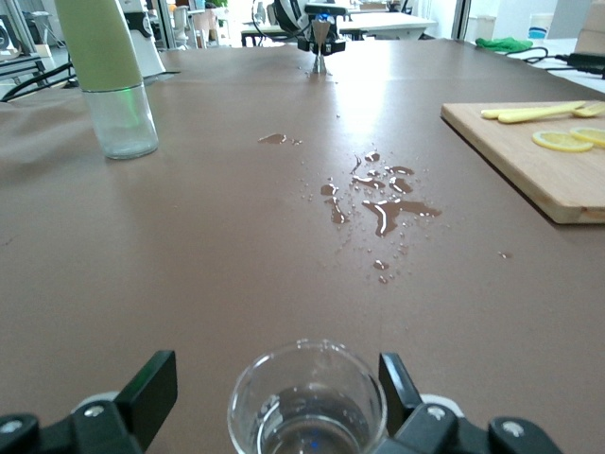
The cup at <307, 406> sits 0.02 m from the gripper's fingertips.
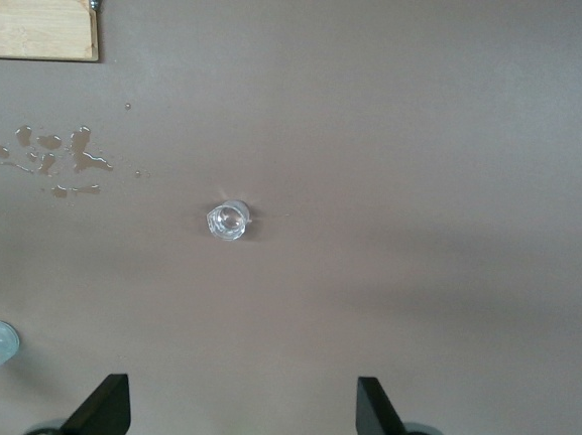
The cup sits 0.41 m from the gripper's fingertips.
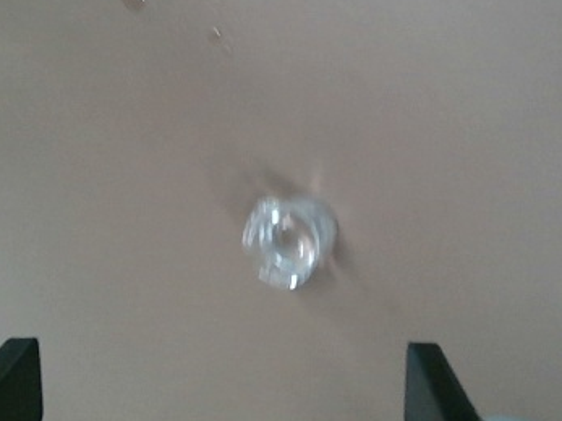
The cup sits 0.27 m from the gripper's fingertips.
